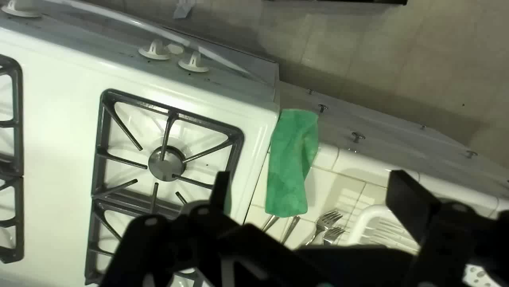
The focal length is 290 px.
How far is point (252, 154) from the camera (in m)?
0.540
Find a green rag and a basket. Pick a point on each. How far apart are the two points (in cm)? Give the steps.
Green rag: at (292, 163), depth: about 50.5 cm
Basket: at (364, 219), depth: about 43.8 cm
Offset across the image: about 12.7 cm
Depth offset = 50.5 - 43.8 = 6.7 cm
Distance = sqrt(offset across the image^2 + depth offset^2) = sqrt(12.7^2 + 6.7^2) = 14.4 cm
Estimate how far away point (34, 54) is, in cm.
49.6
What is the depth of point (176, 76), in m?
0.523
